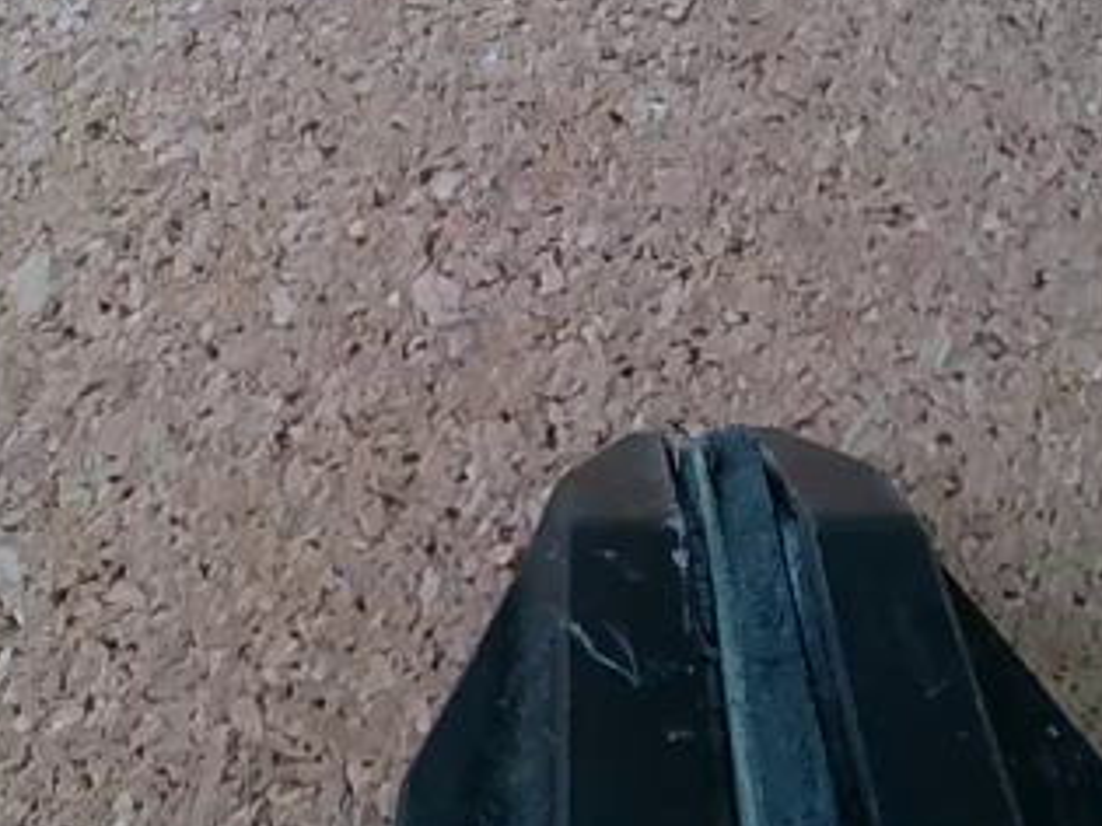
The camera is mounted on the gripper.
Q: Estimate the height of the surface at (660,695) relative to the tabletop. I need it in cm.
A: 4 cm.
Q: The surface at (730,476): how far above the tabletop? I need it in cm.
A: 2 cm.
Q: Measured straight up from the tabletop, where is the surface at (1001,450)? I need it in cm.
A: 0 cm.
